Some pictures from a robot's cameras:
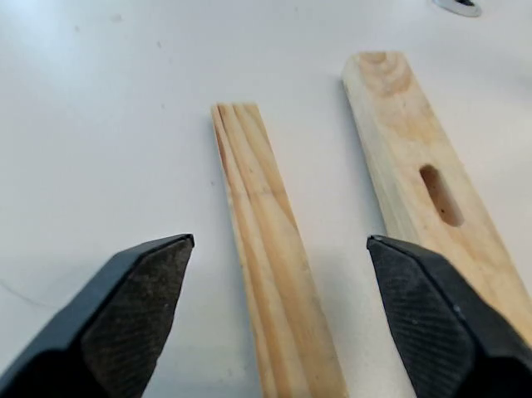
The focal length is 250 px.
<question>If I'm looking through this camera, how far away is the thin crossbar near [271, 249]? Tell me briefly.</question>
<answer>4 in or so.</answer>
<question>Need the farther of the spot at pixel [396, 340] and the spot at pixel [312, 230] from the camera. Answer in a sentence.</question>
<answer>It would be the spot at pixel [312, 230].</answer>
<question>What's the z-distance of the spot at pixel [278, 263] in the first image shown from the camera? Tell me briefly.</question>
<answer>Roughly 4 in from the viewpoint.</answer>
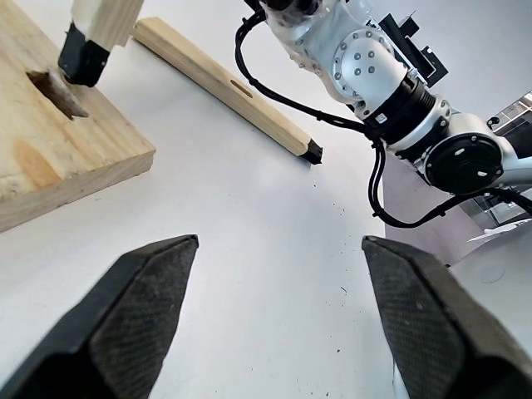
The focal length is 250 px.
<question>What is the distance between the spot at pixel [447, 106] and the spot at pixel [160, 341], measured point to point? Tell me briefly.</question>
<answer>Looks like 12 in.</answer>
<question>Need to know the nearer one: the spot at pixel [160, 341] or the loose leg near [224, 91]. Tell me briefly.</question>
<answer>Going with the spot at pixel [160, 341].</answer>
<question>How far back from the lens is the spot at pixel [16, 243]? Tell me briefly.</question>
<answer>About 5 in from the camera.</answer>
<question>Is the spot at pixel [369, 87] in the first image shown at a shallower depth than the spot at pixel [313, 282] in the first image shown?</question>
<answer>nope</answer>
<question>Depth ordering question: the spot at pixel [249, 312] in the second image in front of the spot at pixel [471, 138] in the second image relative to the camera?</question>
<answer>yep</answer>
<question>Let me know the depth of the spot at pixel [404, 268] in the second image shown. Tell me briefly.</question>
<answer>Maybe 3 in.</answer>
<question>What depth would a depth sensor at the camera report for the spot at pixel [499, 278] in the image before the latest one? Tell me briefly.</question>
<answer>Somewhere near 4 in.</answer>
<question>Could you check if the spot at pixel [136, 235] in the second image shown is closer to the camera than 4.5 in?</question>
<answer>nope</answer>
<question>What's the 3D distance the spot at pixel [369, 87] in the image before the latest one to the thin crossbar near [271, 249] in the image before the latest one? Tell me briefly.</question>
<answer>About 4 in, straight-line.</answer>
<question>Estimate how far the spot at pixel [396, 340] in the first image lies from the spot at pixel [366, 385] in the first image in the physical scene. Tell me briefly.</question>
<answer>Roughly 1 in.</answer>
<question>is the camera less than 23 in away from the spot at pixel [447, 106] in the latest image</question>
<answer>yep</answer>
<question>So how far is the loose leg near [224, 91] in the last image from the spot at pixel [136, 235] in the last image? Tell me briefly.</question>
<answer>~8 in</answer>
